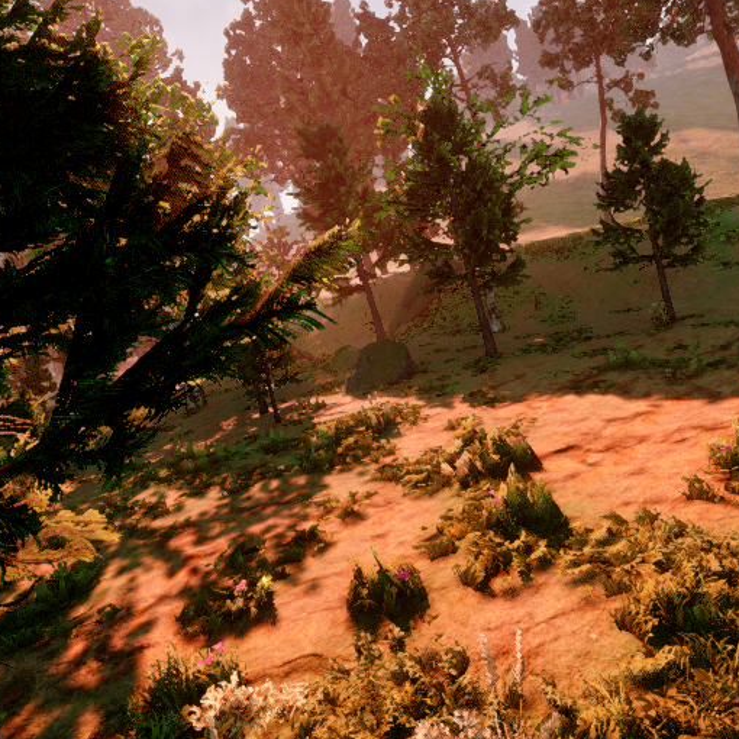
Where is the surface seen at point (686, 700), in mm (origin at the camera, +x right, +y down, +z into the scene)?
(1670, 1728, 2447)

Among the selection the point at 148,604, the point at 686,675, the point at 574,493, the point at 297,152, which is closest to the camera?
the point at 686,675

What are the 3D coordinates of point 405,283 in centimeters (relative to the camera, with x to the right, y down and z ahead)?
(278, -658, 3437)

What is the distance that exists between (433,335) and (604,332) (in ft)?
31.6

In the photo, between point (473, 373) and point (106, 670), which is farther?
point (473, 373)

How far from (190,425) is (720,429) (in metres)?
16.4

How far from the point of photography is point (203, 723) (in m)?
2.14

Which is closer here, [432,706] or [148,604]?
[432,706]

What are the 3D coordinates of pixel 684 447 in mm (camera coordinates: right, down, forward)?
(3731, 906, 5267)

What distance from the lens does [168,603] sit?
5394 mm

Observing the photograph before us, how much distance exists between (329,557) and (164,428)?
14.3 meters

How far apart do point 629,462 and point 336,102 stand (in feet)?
146

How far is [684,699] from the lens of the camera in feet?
8.05

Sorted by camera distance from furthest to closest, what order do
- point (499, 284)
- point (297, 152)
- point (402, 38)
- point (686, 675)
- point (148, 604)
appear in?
point (297, 152)
point (402, 38)
point (499, 284)
point (148, 604)
point (686, 675)

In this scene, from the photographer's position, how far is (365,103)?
42.2 meters

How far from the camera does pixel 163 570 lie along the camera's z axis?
6.26 metres

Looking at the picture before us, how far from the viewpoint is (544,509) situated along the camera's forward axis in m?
4.56

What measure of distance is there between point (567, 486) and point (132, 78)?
5311mm

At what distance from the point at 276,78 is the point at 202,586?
184ft

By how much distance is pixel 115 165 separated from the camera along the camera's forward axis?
250 cm

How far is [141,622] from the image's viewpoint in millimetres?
5158

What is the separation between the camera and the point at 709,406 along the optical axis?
6.20 metres

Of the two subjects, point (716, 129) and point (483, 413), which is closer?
point (483, 413)
